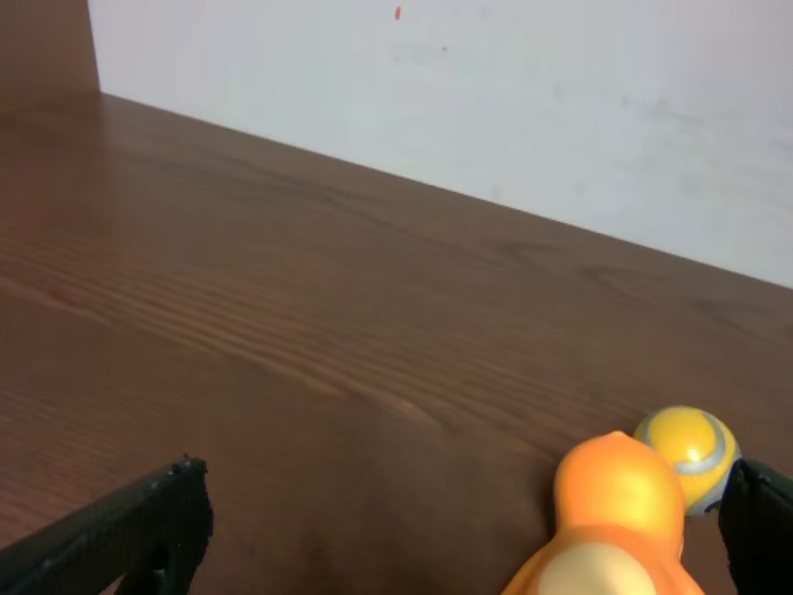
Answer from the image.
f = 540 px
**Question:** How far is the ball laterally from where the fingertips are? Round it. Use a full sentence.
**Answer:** The sideways correction needed to align the end effector with the ball is 12 cm right.

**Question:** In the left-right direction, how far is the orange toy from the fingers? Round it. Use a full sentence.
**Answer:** Lining my fingers up with the orange toy takes a sideways move of 6 cm right.

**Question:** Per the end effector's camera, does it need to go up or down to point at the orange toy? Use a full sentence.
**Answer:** The gripper, to aim squarely at the orange toy, must move in the image down.

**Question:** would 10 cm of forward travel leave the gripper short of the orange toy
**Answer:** No

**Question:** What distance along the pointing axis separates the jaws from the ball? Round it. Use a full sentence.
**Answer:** The forward distance from the fingertips along the tool axis to the ball is 15 cm.

